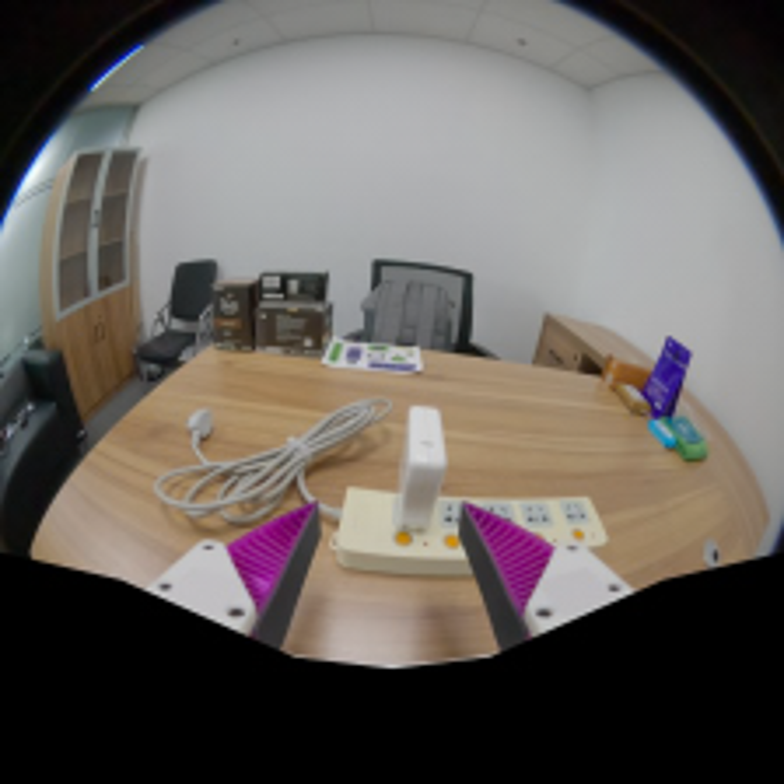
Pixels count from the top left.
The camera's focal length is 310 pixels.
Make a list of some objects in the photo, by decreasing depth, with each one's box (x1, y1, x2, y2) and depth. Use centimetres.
black office chair: [136, 259, 217, 382], 170.4 cm
black office chair: [346, 259, 497, 360], 115.5 cm
gray backpack: [360, 280, 455, 350], 103.5 cm
brown cardboard box: [256, 301, 332, 357], 55.9 cm
brown cardboard box: [214, 276, 259, 350], 53.1 cm
white power adapter: [186, 410, 214, 441], 33.2 cm
white power strip: [332, 486, 606, 574], 22.5 cm
white power adapter: [392, 406, 448, 532], 20.4 cm
white power strip: [147, 539, 259, 637], 6.6 cm

